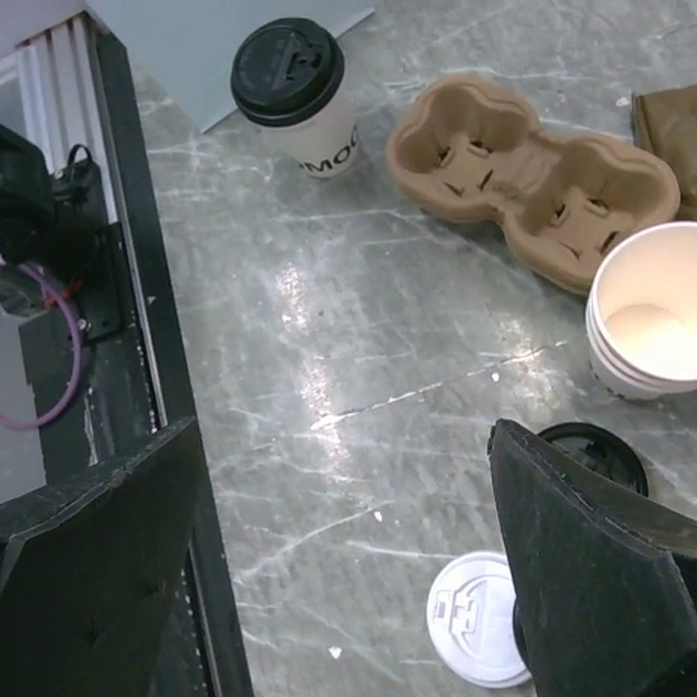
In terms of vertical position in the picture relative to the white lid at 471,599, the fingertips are further up.
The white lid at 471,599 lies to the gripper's right.
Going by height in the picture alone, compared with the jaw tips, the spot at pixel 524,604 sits lower.
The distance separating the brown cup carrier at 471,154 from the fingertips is 40 cm.
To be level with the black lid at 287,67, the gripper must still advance 37 cm.
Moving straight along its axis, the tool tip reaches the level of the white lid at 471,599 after 6 cm.
